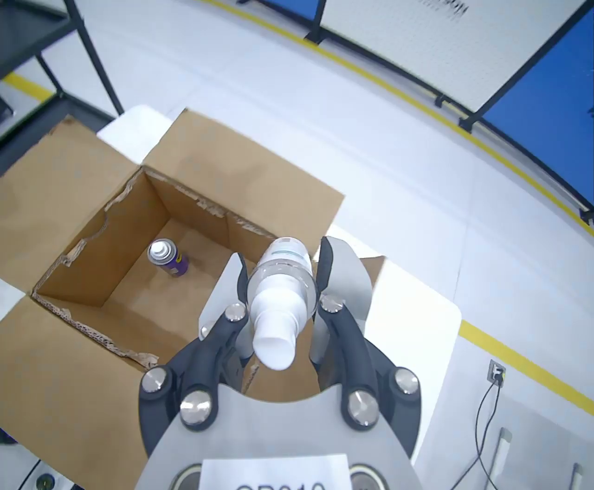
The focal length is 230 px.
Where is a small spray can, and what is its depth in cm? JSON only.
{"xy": [164, 254], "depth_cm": 35.4}
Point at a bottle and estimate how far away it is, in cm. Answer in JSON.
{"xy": [281, 285], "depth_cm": 10.2}
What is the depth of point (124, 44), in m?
1.424
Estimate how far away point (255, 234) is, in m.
0.349
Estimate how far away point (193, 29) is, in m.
1.605
